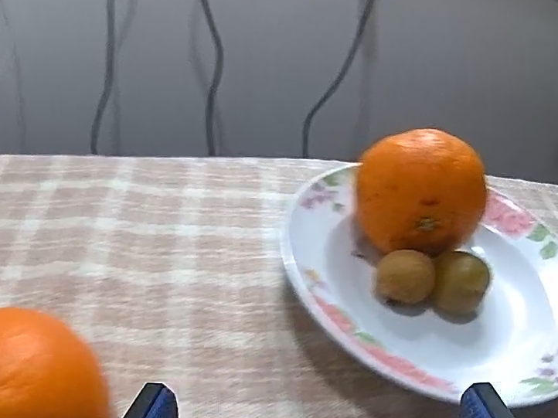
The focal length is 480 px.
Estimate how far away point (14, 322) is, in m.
0.123
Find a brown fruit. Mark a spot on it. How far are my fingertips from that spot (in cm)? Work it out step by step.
Where the fingertips would meet: at (318, 389), depth ≈ 13.1 cm
Brown fruit: at (406, 272), depth ≈ 23.1 cm
Forward = object depth − fingertip depth = 23.1 − 13.1 = 10.0 cm
Right of the fingertips ≈ 4.3 cm
Down from the fingertips ≈ -3.2 cm
Total distance = √(forward² + right² + down²) = √(10.0² + 4.3² + (-3.2)²) = 11.3 cm
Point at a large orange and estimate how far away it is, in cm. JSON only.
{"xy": [420, 181], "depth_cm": 22.7}
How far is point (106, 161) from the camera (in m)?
0.297
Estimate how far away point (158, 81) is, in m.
0.449
